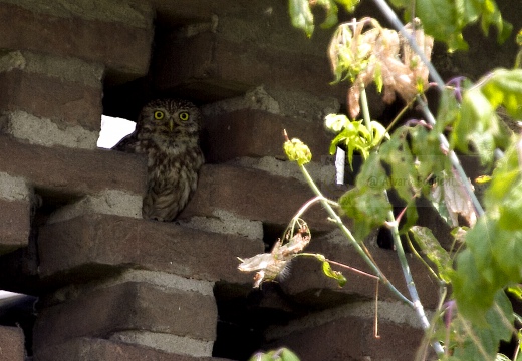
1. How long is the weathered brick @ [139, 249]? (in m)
0.29m.
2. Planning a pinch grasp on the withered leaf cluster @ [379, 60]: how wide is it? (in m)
0.10m.
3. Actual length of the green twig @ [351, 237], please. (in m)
0.19m.
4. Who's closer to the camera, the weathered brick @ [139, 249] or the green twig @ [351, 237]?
The green twig.
